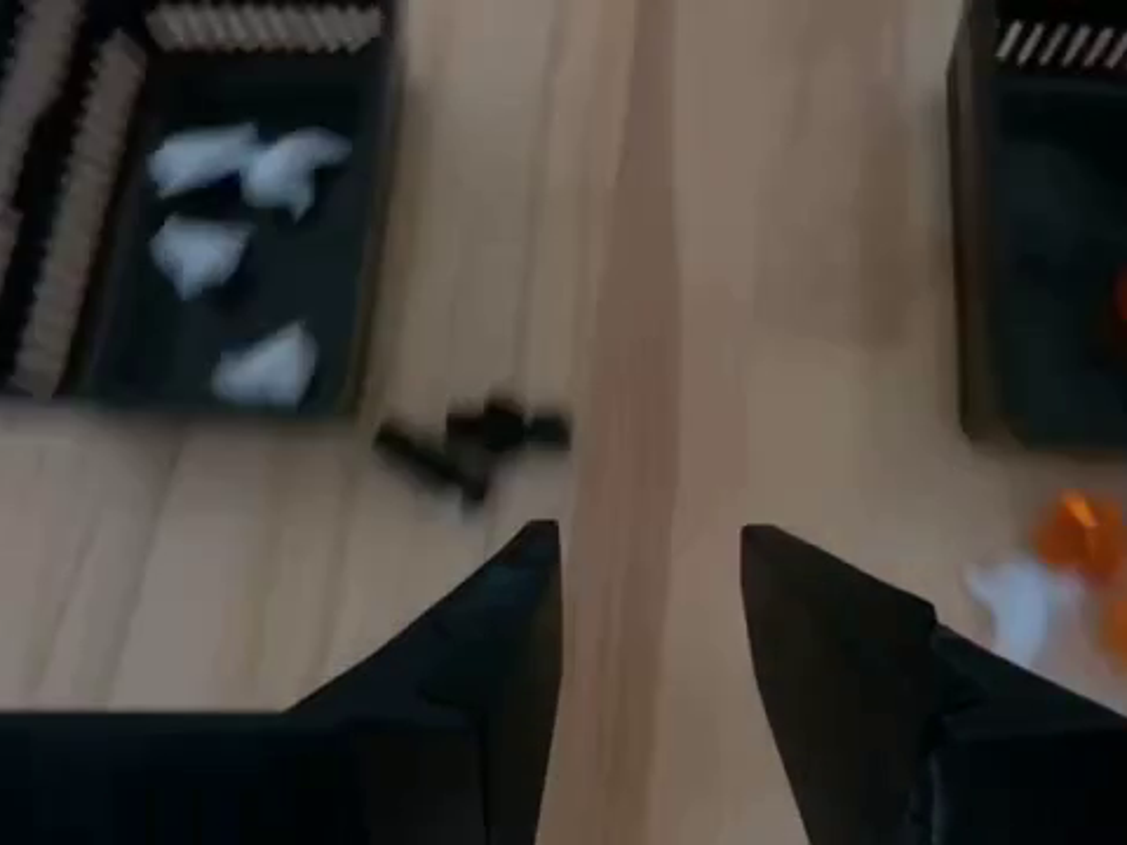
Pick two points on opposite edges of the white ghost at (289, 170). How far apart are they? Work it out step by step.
True size ≈ 3.2 cm
Endpoints: (263, 207), (320, 130)
Apparent size = √((320 - 263)² + (207 - 130)²) = 96 px
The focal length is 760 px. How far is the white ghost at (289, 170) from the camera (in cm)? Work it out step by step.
Distance = focal length · true size / apparent size = 760 · 3.2 / 96 = 25.3 cm
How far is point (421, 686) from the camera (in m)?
0.061
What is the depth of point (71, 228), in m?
0.220
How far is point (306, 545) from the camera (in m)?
0.214
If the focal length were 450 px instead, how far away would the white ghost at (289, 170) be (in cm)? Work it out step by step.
Distance = focal length · true size / apparent size = 450 · 3.2 / 96 = 15.0 cm
